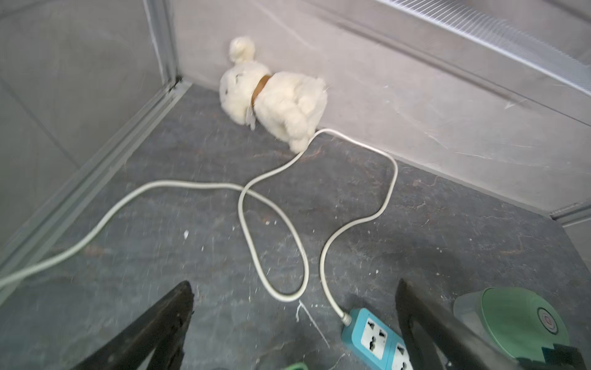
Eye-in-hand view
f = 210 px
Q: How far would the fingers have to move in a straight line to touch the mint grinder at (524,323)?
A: 392 millimeters
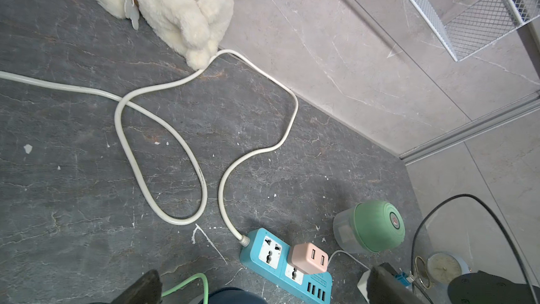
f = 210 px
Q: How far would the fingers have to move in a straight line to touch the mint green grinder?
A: 342 millimeters
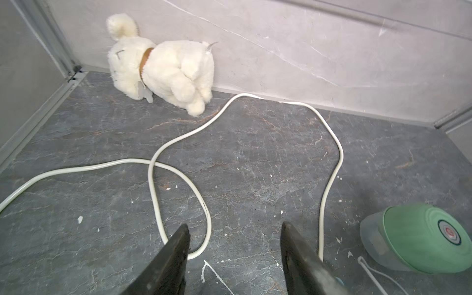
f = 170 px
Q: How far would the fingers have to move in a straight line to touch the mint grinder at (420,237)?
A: 295 millimeters
